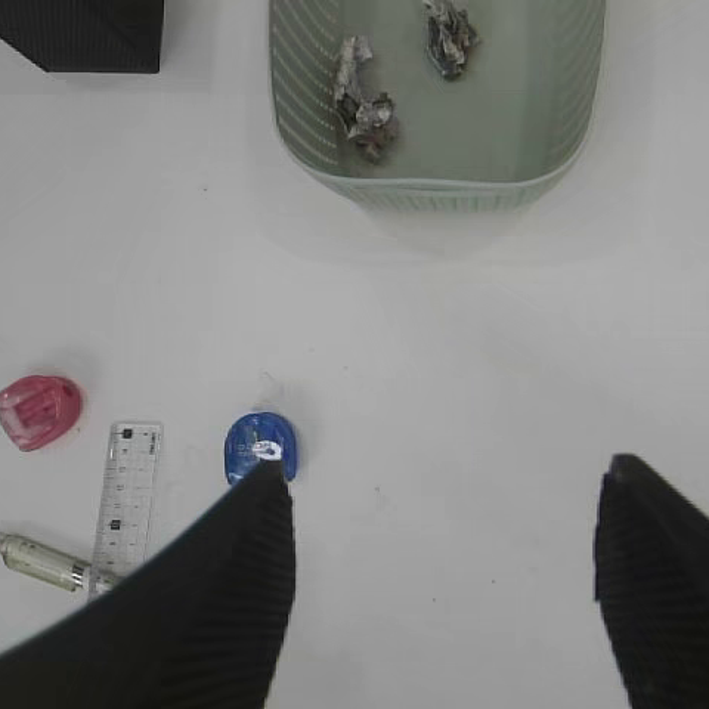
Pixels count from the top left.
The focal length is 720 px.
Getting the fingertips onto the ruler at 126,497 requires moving 17.2 cm left, 18.3 cm down and 23.8 cm forward.
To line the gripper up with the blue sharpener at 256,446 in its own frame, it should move 9.6 cm left and 14.9 cm down.
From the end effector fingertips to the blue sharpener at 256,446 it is 29.4 cm.
